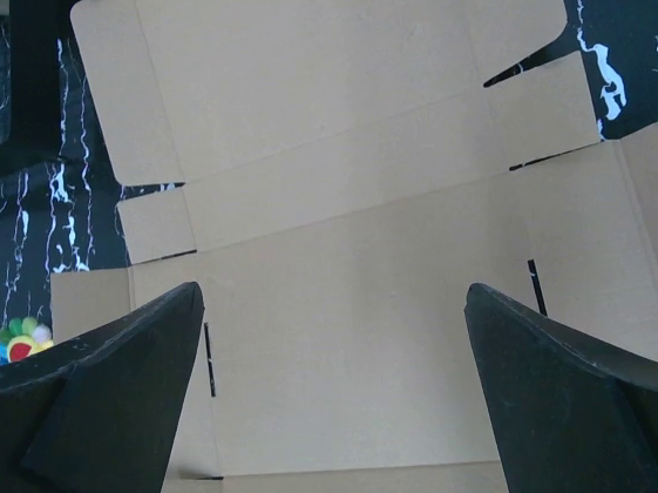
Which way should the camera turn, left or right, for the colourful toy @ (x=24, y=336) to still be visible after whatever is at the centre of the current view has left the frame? Left.
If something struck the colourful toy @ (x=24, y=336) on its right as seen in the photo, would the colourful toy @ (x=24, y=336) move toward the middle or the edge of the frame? The edge.
